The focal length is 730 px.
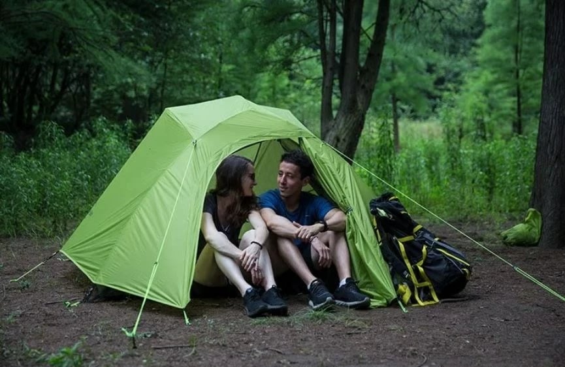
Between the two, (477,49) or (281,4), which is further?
(477,49)

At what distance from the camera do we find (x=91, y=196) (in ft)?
26.2

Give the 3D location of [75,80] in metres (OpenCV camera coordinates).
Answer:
(-3.50, -1.74, 12.27)

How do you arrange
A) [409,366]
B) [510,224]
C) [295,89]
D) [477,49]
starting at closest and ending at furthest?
[409,366], [510,224], [477,49], [295,89]

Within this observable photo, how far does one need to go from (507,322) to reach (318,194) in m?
1.79

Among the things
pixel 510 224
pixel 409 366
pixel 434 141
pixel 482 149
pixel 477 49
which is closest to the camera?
pixel 409 366

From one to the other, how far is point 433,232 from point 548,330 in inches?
146

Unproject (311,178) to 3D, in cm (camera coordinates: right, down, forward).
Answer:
(21, -4, 541)

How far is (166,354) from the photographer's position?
3.62 metres

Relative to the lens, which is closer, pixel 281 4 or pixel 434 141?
pixel 281 4

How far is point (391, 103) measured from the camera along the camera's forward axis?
1753 cm

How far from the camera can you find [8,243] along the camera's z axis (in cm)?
695

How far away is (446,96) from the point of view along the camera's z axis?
66.5ft

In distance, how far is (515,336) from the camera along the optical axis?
13.4ft

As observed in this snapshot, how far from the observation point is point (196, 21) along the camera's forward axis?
1248cm

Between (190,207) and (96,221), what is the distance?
38.9 inches

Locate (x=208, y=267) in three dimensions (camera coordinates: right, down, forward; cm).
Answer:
(-51, 58, 500)

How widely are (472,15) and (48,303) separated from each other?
8336 mm

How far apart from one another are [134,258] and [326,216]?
53.1 inches

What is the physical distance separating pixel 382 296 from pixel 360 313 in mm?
310

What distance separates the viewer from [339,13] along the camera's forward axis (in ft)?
29.2

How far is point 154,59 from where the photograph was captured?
12531 millimetres

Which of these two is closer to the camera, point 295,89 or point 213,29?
point 213,29
